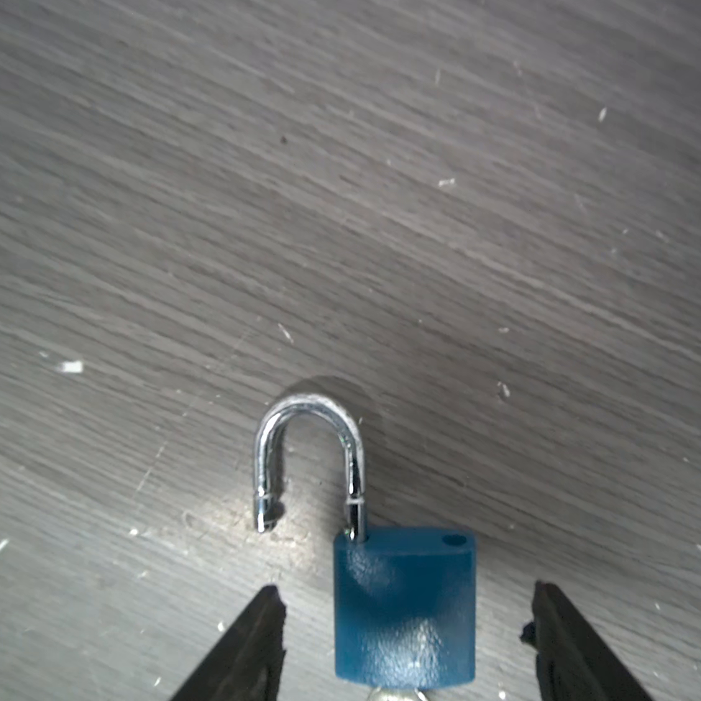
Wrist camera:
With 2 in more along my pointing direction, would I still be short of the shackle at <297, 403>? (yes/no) No.
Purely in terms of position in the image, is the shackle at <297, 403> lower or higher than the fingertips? Higher.
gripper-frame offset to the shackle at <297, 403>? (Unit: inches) Left 1.1 in, up 1.1 in, forward 1.4 in.
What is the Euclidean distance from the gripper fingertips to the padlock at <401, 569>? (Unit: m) Around 0.011 m.
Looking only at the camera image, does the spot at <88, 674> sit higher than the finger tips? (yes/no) No.
